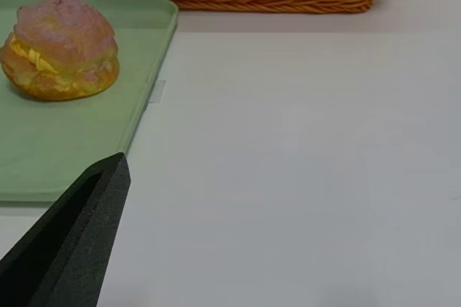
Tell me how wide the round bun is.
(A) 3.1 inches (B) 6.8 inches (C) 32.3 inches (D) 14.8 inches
A
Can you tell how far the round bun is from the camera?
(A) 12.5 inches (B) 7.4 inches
A
